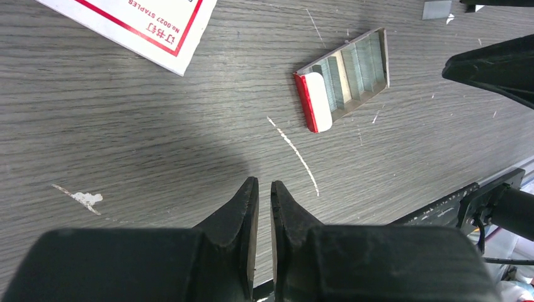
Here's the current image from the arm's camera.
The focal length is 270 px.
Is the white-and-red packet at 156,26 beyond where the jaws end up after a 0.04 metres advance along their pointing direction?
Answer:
Nope.
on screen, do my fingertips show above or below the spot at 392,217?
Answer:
Above.
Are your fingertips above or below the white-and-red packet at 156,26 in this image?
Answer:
Below.
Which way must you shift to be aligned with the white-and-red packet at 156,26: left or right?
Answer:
Left.
